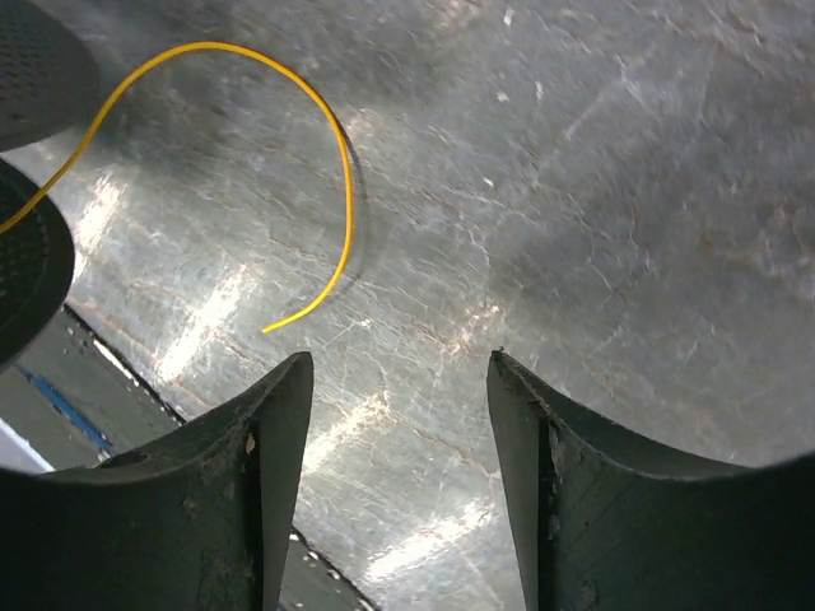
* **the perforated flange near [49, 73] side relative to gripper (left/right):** left
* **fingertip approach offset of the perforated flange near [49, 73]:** 7.7 cm
